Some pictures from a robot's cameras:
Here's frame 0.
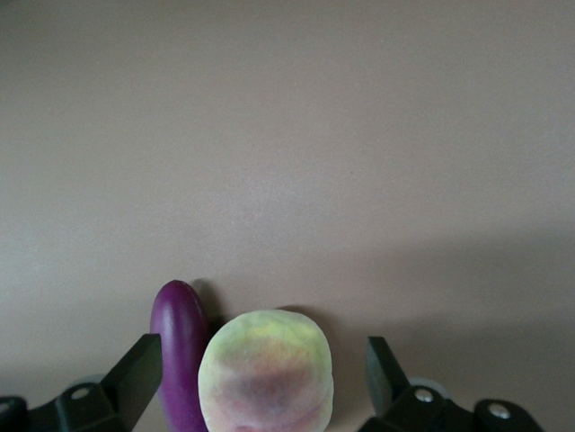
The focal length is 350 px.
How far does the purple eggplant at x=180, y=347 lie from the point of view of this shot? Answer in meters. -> Around 0.206 meters
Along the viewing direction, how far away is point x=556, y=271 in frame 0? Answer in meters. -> Around 0.190 meters
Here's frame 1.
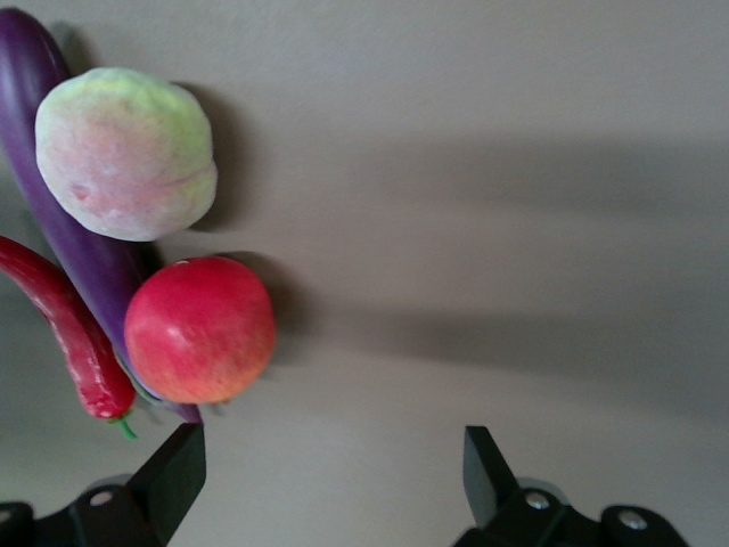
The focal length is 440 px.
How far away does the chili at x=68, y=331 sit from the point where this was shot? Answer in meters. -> Around 0.281 meters
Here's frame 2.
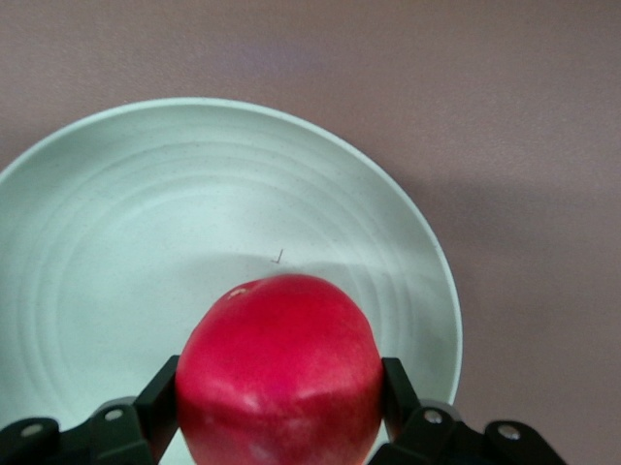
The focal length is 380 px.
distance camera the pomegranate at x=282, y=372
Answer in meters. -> Around 0.113 meters
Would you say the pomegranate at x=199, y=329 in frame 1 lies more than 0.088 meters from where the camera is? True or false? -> True
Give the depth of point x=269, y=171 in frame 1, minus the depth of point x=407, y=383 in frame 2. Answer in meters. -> 0.110 meters
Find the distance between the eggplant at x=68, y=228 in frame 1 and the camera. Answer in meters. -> Around 0.230 meters
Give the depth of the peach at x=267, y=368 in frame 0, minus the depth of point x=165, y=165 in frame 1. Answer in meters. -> -0.025 meters
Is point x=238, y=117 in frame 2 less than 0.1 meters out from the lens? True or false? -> False
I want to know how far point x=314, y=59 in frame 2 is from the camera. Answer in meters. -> Around 0.164 meters
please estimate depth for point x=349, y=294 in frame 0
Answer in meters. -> Around 0.219 meters
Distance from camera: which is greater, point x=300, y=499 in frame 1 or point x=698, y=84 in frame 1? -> Point x=300, y=499 in frame 1
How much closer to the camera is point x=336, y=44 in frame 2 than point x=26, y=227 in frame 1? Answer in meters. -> 0.120 meters
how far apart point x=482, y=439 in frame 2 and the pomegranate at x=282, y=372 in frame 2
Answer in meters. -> Around 0.059 meters
